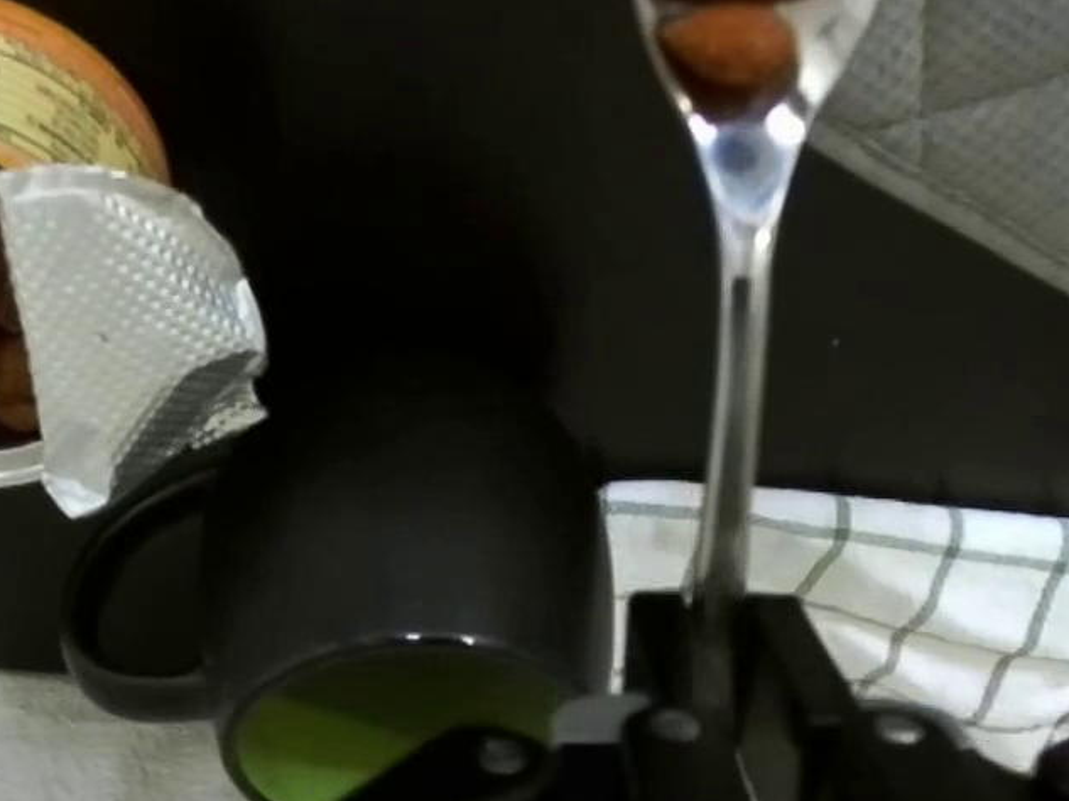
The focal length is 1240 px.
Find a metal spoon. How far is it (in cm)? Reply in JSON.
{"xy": [750, 137], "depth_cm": 15.1}
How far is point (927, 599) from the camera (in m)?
0.401
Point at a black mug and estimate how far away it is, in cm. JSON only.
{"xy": [404, 556], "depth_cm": 26.4}
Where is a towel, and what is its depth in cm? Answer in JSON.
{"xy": [1012, 619], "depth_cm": 40.7}
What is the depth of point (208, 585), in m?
0.296
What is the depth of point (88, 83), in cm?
25.3
